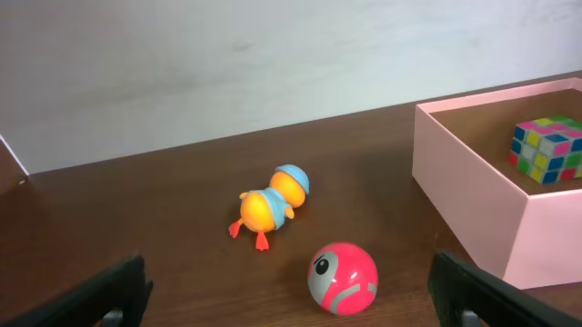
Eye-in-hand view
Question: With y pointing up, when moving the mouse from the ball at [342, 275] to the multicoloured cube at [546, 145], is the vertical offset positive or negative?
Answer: Positive.

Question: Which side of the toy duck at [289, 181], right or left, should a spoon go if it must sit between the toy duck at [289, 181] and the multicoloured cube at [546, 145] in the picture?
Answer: Right.

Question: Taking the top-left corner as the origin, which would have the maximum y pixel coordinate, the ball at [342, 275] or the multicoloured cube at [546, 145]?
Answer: The ball.

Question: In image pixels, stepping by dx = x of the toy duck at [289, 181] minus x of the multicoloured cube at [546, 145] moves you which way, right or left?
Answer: Left.

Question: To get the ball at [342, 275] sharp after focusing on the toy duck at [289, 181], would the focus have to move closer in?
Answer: Yes.

